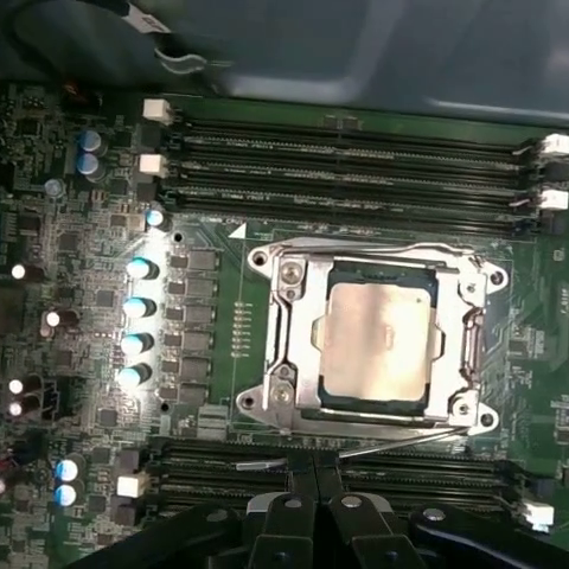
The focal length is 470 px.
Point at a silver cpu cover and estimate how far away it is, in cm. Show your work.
Location: (296, 346)
Edge pixels: (267, 329), (479, 347)
Span in the image = √((479 − 267)² + (347 − 329)²) = 213 px
Actual span ≈ 8.2 cm
Distance from the camera = focal length × actual span ÷ span in the image = 470 × 8.2 ÷ 213 = 18.1 cm
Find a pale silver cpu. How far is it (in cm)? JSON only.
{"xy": [378, 344], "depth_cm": 17.7}
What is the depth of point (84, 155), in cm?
17.4
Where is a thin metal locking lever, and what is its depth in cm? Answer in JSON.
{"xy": [409, 440], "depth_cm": 18.2}
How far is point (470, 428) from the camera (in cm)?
18.3
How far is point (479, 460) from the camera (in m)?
0.18
